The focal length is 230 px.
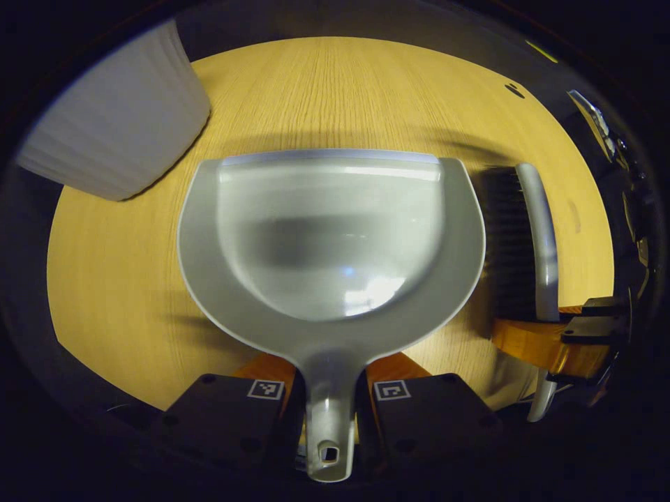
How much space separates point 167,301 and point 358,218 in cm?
17.2

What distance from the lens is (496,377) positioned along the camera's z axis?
137mm

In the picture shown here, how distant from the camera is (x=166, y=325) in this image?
0.142 m

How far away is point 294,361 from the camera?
99mm

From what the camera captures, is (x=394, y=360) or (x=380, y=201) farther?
(x=380, y=201)

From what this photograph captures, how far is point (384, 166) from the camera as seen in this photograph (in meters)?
0.150

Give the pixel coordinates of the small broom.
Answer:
(528, 237)

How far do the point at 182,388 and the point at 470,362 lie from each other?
0.857ft

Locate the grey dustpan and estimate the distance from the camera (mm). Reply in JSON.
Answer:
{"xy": [329, 237], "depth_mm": 151}

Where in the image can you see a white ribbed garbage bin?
[116,118]

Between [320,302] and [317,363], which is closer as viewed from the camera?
[317,363]

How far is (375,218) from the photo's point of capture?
0.501ft

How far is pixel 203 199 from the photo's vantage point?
0.448 feet

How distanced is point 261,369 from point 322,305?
0.216 feet

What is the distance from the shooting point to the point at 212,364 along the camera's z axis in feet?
0.457

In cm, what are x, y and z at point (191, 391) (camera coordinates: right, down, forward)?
(-5.6, 6.3, 5.7)

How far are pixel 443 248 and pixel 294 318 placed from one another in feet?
0.388

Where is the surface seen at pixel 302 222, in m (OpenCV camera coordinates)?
(-0.022, -0.023, 0.151)

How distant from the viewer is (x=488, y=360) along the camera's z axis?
0.461ft

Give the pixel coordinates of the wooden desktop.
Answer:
[121, 279]
